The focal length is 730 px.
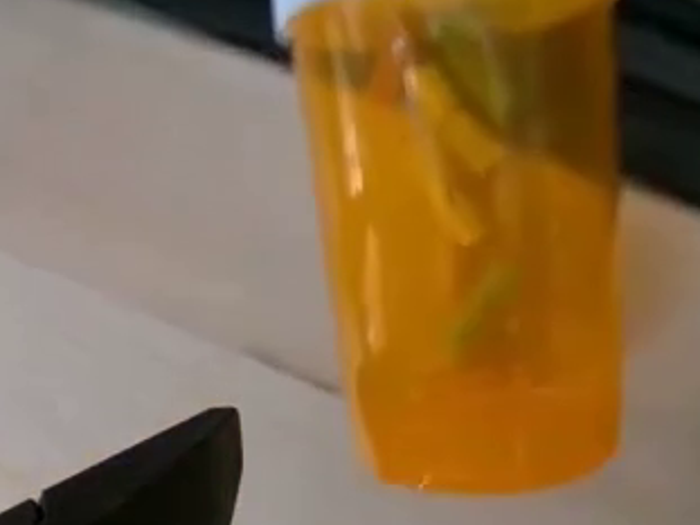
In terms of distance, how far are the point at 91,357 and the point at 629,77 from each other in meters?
0.113

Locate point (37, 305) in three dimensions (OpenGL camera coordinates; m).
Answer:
(-0.063, -0.009, -0.154)

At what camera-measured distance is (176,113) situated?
5.52 inches

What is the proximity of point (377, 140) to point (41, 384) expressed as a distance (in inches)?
3.84

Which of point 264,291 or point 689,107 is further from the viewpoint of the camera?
point 264,291

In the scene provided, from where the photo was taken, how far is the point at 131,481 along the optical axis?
3.14 inches

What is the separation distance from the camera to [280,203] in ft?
0.441

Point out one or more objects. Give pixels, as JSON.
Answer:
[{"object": "amber medicine bottle", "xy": [469, 201]}]

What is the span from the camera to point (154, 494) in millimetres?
79

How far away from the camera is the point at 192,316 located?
143 mm

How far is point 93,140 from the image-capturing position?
14.7 centimetres

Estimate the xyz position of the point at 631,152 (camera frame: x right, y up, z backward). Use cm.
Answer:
(4.4, 1.7, -11.2)

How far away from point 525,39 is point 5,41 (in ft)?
0.352

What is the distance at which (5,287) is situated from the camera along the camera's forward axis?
156mm

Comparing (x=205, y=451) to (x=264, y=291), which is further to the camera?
(x=264, y=291)

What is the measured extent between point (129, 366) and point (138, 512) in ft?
0.248

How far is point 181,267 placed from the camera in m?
0.142

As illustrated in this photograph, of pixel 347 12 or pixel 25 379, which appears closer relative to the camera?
pixel 347 12
